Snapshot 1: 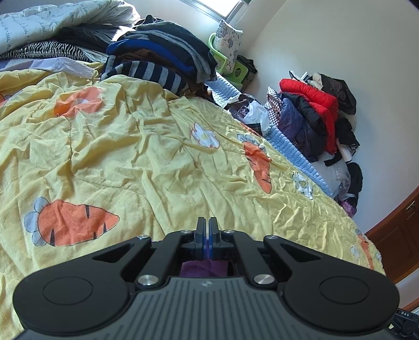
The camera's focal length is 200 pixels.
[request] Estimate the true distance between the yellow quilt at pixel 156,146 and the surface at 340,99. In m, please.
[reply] 1.575 m.
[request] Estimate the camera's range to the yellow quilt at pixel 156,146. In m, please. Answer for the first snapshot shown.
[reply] 0.280 m.
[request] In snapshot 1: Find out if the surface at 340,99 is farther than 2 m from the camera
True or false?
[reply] False.
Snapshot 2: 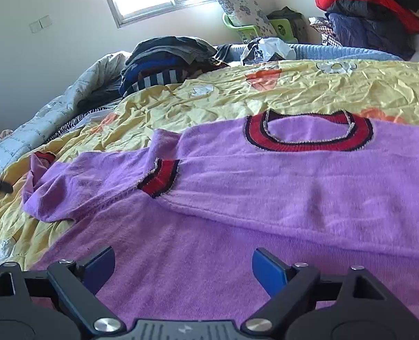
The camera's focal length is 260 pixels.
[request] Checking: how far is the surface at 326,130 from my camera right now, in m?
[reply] 0.291 m.
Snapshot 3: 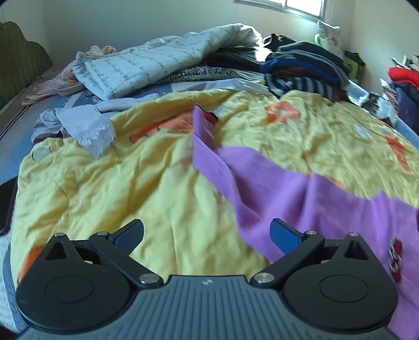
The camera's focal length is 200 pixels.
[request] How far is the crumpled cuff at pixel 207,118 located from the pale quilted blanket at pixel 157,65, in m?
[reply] 0.403 m.
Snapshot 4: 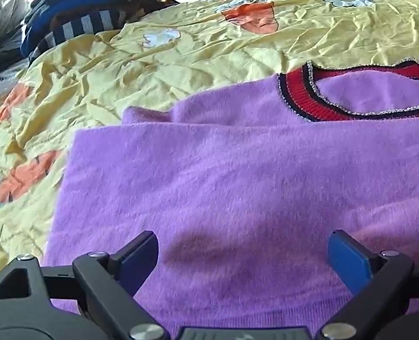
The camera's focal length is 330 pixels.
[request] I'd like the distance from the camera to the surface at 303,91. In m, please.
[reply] 0.264 m.
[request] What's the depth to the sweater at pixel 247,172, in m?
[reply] 0.192 m.
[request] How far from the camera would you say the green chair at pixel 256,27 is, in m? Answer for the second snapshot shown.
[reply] 1.830 m.
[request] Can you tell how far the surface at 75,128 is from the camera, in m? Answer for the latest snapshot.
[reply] 0.315 m.
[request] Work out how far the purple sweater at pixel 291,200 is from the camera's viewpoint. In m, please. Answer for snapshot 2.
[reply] 0.215 m.
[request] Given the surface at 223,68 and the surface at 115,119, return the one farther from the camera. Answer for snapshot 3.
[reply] The surface at 223,68.
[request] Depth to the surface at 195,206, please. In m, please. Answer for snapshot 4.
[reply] 0.183 m.
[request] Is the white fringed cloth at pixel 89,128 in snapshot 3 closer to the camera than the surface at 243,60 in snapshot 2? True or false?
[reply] True.
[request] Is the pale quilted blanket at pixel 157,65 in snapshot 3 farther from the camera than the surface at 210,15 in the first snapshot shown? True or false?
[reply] False.
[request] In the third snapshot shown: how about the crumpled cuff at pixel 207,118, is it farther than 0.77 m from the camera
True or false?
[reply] False.
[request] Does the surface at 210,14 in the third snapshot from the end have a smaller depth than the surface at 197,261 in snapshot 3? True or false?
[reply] False.
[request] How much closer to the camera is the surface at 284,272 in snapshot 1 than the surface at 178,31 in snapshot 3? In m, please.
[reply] 1.319 m.
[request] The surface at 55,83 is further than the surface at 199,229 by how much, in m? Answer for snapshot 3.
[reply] 0.385 m.
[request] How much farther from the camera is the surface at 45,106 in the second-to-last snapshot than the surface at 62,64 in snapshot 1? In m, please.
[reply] 0.270 m.
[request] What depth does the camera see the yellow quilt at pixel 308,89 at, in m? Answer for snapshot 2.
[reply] 0.438 m.
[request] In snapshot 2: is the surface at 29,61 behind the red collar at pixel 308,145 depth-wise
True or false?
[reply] True.
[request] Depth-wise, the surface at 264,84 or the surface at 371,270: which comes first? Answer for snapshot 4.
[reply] The surface at 371,270.
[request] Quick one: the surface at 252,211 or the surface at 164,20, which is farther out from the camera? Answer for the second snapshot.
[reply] The surface at 164,20.
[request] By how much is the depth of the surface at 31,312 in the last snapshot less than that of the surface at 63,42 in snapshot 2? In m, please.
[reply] 1.547 m.
